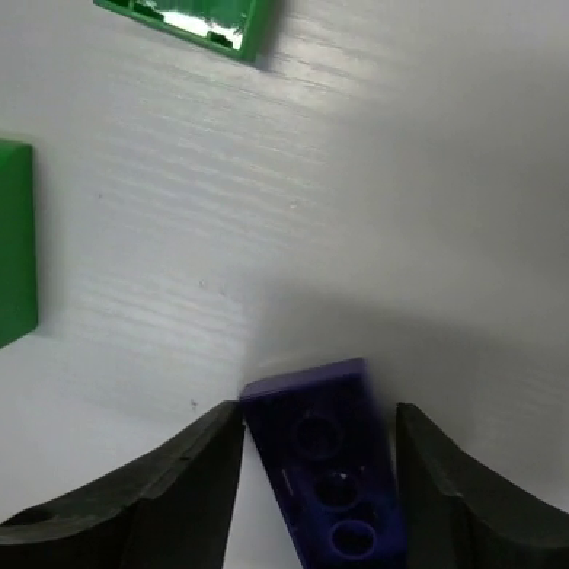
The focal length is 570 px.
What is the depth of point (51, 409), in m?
0.160
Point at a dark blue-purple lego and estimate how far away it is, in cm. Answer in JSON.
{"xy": [315, 421], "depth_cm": 14.0}
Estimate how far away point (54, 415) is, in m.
0.161
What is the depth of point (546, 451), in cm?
15.0
